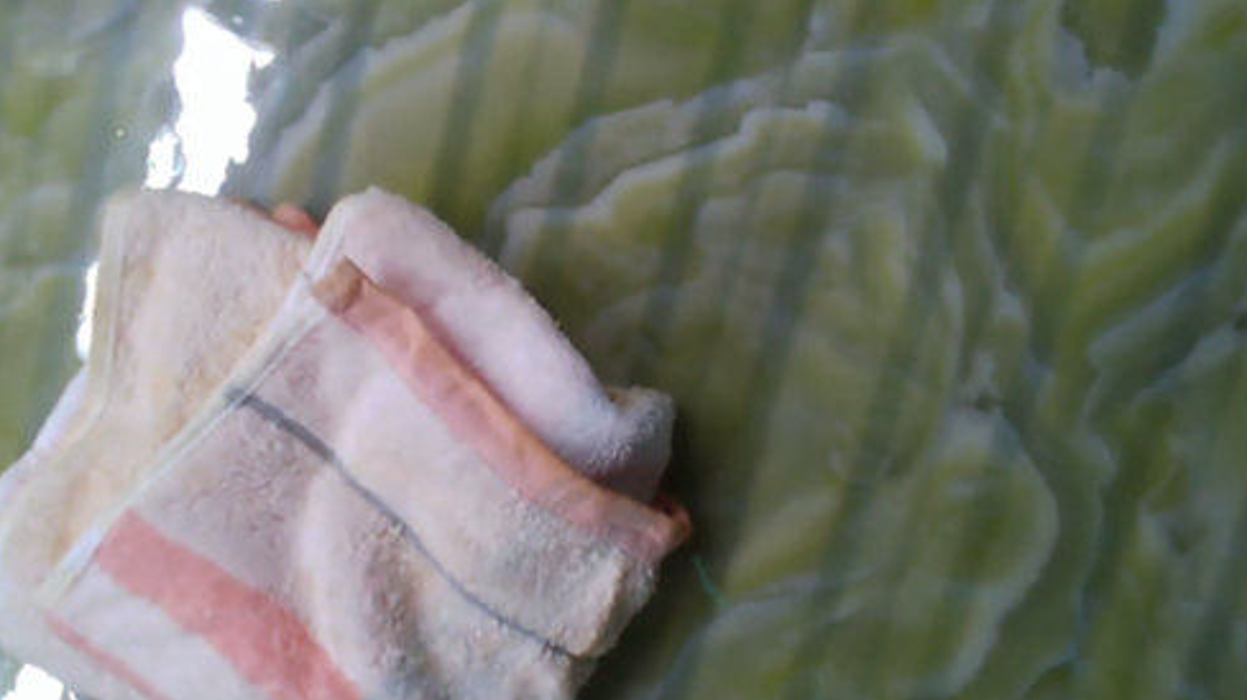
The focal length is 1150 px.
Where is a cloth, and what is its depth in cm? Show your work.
Position in the image: (318, 560)
Endpoints: (92, 354), (594, 660)
Apparent span = sqrt((594 - 92)**2 + (660 - 354)**2) = 588 px
Real span ~ 17.8 cm
Distance = focal length * real span / apparent span = 1150 * 17.8 / 588 = 34.8 cm
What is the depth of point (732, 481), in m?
0.383
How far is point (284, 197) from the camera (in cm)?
38.9
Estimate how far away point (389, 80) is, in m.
0.381
